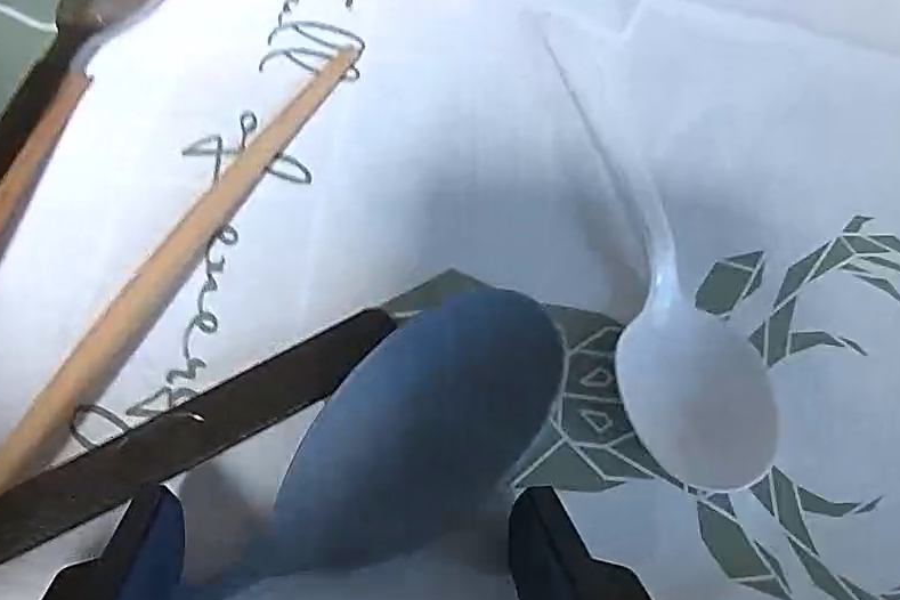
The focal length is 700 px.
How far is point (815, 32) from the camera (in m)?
0.179
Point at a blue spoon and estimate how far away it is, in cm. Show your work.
Location: (436, 416)
Endpoints: (308, 431), (436, 538)
Size in pixels = sqrt((436 - 308)**2 + (538 - 431)**2) = 167 px
Actual size ~ 3.0 cm
Depth = focal length * actual size / size in pixels = 700 * 3.0 / 167 = 12.6 cm
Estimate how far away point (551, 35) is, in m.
0.177
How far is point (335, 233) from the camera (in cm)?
15.4
